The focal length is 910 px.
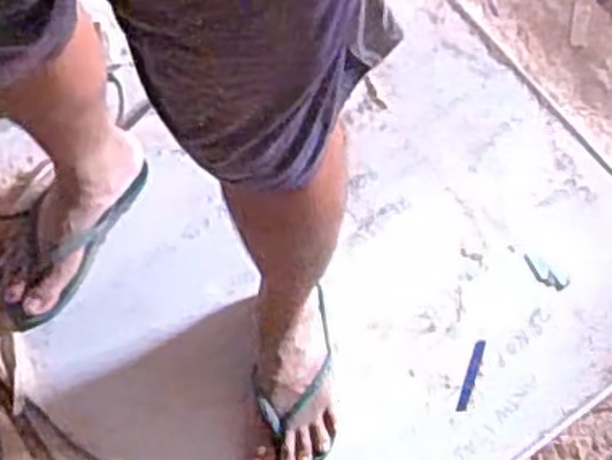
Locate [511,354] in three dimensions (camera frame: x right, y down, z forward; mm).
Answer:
(246, 148, 1067)

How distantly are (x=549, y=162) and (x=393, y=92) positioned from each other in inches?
8.95

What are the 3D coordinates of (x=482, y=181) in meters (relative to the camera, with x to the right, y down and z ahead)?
(0.230, -0.063, 1.186)

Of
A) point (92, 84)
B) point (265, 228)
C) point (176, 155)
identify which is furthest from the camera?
point (176, 155)

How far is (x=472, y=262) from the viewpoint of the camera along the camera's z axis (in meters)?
1.132

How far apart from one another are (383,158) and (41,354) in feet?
1.598

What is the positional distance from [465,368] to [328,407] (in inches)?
6.82

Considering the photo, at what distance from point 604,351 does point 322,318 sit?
345mm

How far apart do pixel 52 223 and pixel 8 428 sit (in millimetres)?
247

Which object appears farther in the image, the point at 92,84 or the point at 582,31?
the point at 582,31

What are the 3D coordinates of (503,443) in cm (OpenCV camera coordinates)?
(22.7, 24.5, 101.9)

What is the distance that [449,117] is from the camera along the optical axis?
1.226m

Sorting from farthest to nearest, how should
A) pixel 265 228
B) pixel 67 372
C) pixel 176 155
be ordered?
pixel 176 155 → pixel 67 372 → pixel 265 228

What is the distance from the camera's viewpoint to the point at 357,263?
3.764ft

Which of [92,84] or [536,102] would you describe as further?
[536,102]

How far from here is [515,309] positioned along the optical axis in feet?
3.597

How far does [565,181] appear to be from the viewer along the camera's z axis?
1.177 m

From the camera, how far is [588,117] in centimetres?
122.3

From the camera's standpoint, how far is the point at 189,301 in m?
1.160

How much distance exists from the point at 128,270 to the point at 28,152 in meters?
0.212

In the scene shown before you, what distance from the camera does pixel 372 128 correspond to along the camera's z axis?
1202 mm

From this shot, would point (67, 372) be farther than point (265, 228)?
Yes

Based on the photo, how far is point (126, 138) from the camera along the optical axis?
1179 millimetres
